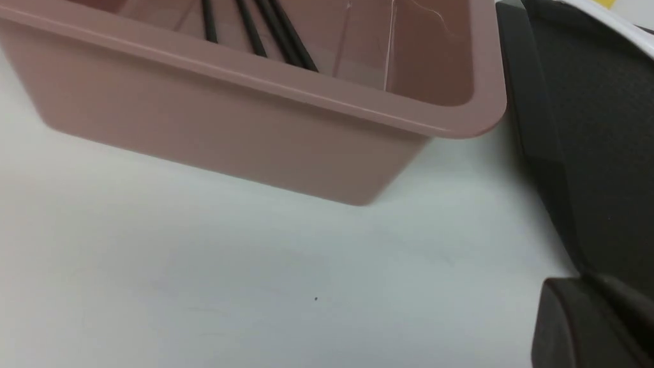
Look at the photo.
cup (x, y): Not in view
the spot at pixel x=407, y=351 z-depth (m): 0.24
dist the spot at pixel x=362, y=224 to the bin at pixel x=231, y=112 (m): 0.09
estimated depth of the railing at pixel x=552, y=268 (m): No railing in view
